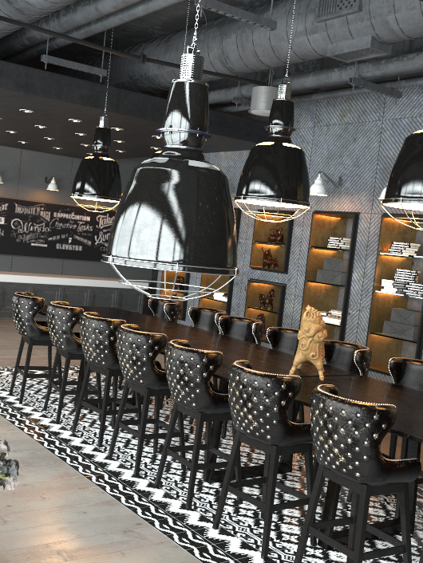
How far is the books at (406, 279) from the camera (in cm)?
808.5
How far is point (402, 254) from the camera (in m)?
8.141
